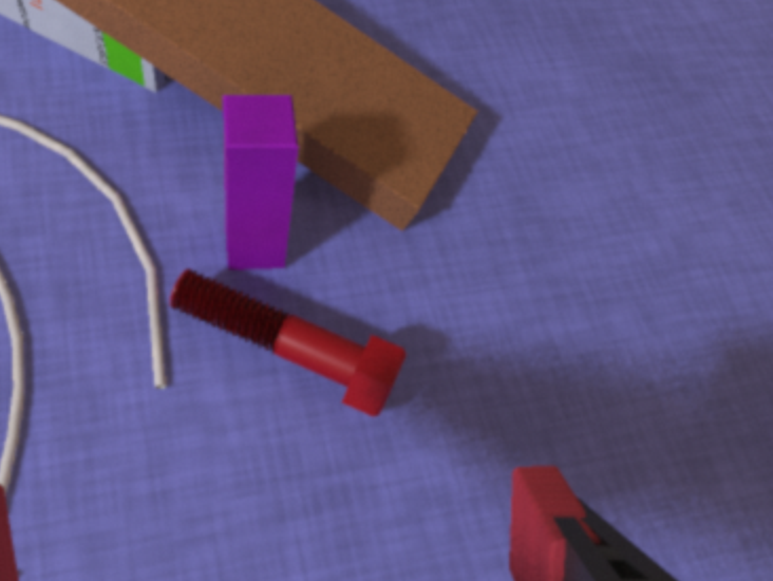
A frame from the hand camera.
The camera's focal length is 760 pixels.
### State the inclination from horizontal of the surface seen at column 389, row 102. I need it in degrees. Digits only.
11

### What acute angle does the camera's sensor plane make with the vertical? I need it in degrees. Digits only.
58

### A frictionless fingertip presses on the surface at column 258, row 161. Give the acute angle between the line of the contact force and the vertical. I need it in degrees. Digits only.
90

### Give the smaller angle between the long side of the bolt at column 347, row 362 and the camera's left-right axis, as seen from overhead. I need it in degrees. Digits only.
22

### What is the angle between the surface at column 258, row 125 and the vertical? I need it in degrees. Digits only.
90

